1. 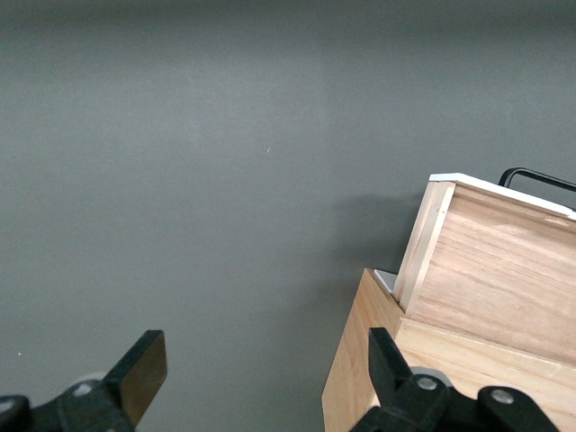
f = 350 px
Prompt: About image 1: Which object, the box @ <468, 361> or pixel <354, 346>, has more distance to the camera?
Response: Pixel <354, 346> is deeper.

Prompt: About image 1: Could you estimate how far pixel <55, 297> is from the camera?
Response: Roughly 61.1 cm.

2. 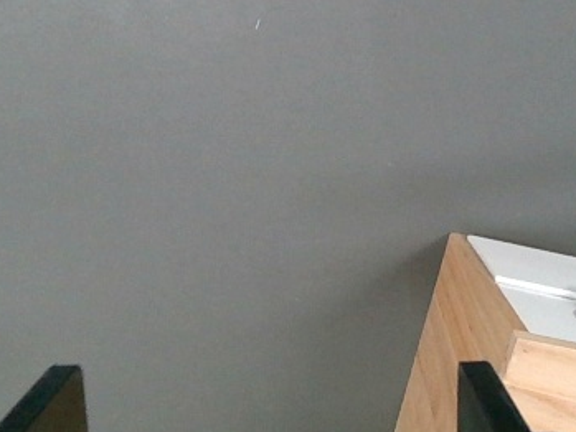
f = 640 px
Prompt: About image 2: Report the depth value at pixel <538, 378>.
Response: Estimated at 38.8 cm.

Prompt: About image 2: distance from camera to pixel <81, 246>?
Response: It's roughly 60.7 cm from the lens.

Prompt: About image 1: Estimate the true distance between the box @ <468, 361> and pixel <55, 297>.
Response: About 65.6 cm, straight-line.

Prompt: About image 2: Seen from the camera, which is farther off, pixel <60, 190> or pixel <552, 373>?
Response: My answer is pixel <60, 190>.

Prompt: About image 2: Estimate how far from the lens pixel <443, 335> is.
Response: Approximately 54.0 cm.

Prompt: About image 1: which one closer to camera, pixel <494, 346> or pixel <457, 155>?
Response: Going with pixel <494, 346>.

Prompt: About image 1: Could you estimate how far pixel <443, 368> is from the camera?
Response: Its depth is about 39.4 cm.

